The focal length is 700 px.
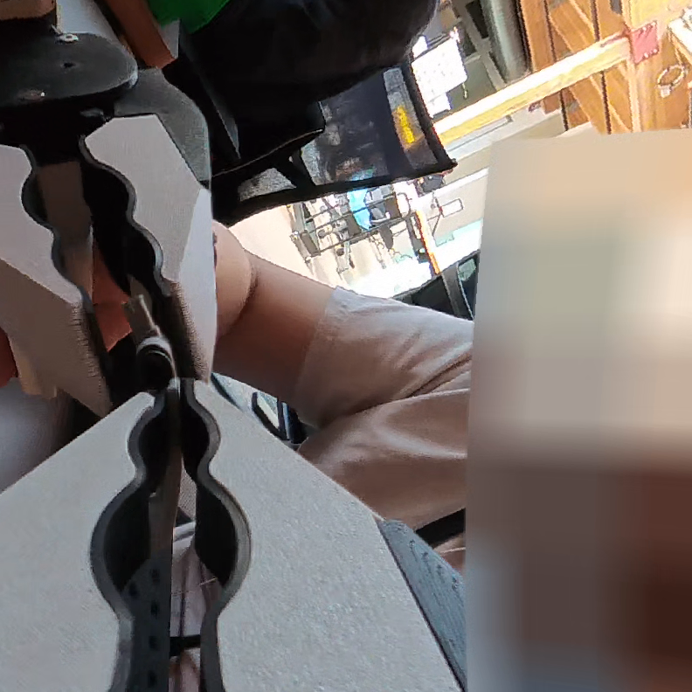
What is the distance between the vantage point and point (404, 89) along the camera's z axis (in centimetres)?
160.1

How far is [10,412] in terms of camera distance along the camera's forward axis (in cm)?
35.3

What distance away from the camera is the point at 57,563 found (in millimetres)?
80

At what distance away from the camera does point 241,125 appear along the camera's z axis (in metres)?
1.200

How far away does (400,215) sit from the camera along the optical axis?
507.1 centimetres

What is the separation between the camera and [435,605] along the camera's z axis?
3.29 inches
